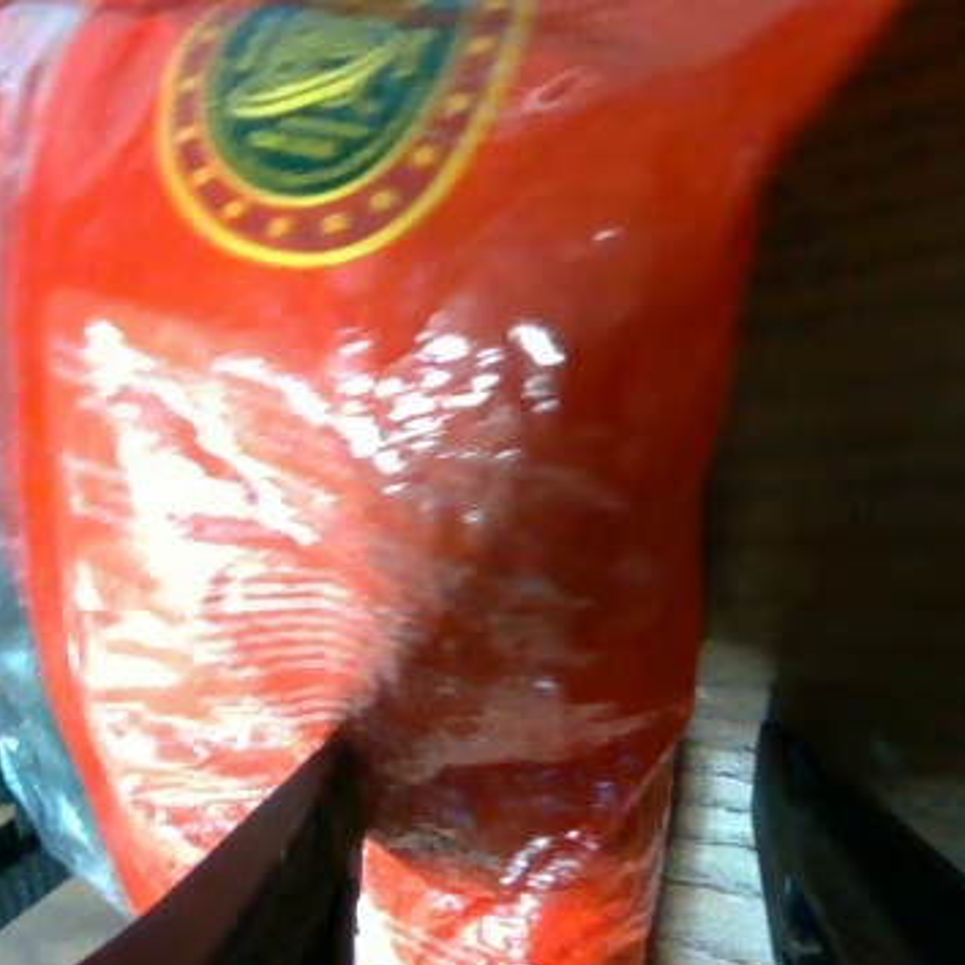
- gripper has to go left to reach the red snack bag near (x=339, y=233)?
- Yes.
